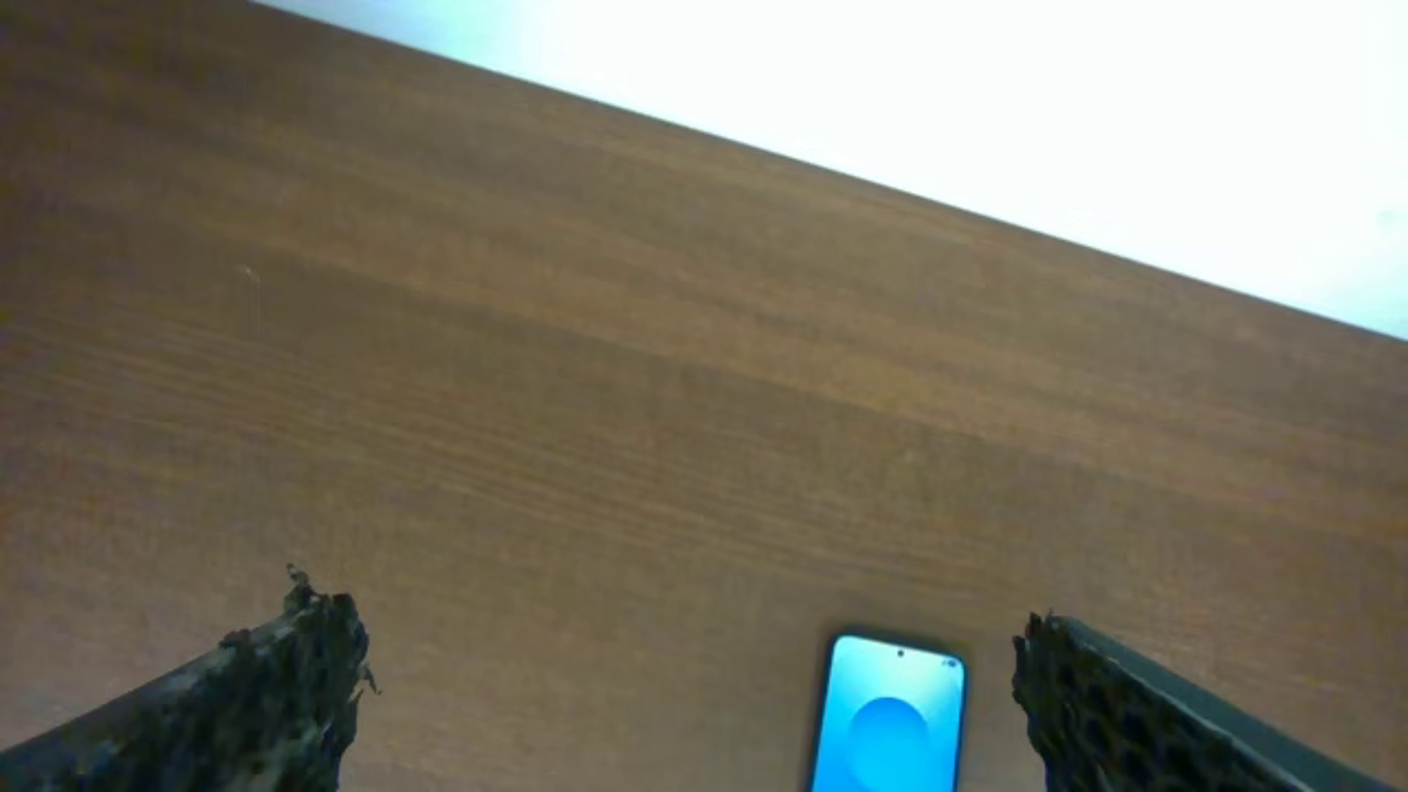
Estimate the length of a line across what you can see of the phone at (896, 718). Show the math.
True span ≈ 7.5 cm
Edges: (820, 711), (960, 725)
Span in pixels = √((960 - 820)² + (725 - 711)²) = 141 px
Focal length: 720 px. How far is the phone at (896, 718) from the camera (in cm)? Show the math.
Distance from the camera = focal length × true span / span in pixels = 720 × 7.5 / 141 = 38.3 cm
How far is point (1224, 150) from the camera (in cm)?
36.8
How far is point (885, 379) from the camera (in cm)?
42.7
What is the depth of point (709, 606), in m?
0.38
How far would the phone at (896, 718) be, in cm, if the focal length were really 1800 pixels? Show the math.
Distance from the camera = focal length × true span / span in pixels = 1800 × 7.5 / 141 = 95.7 cm
